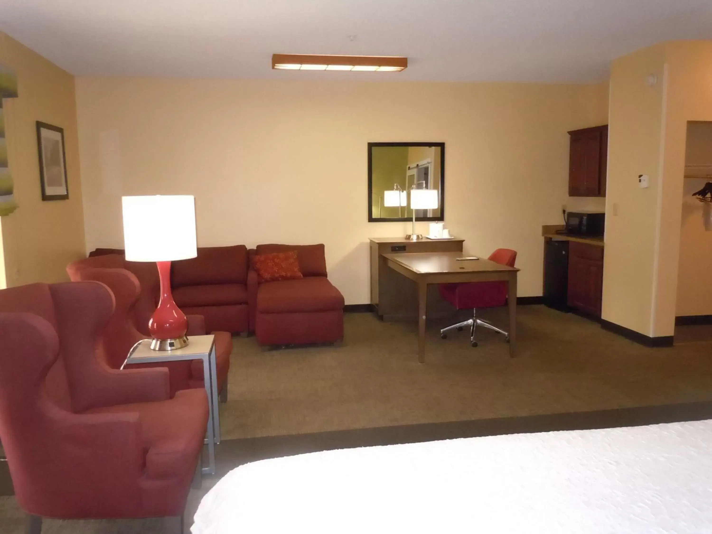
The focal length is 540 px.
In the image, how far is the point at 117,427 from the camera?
206cm

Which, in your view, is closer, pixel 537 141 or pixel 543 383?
pixel 543 383

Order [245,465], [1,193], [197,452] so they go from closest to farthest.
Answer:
[245,465]
[197,452]
[1,193]

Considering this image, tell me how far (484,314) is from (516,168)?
1.81 m

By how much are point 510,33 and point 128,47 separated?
3167 mm

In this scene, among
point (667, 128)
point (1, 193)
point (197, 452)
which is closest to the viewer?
point (197, 452)

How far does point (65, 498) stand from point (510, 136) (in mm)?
5831

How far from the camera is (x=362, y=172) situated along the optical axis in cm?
628

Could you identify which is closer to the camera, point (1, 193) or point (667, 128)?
point (1, 193)

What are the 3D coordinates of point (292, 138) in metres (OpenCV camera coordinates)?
(-0.72, -1.45, 6.11)

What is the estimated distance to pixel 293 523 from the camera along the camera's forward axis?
1291 millimetres

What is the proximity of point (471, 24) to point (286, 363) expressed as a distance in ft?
10.1

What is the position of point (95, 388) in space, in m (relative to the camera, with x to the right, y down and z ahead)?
(-1.22, 0.57, 2.56)

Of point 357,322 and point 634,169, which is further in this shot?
point 357,322

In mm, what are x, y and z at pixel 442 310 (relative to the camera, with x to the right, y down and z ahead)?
(967, 488, 6105)

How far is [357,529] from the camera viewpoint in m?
1.26

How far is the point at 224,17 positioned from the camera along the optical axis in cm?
381

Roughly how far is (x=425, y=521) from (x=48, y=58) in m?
5.31

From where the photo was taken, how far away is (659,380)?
4.11 meters

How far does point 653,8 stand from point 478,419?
121 inches

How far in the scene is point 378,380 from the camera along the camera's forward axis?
4191mm

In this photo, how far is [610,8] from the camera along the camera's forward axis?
3742mm

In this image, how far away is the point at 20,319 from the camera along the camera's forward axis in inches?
74.1
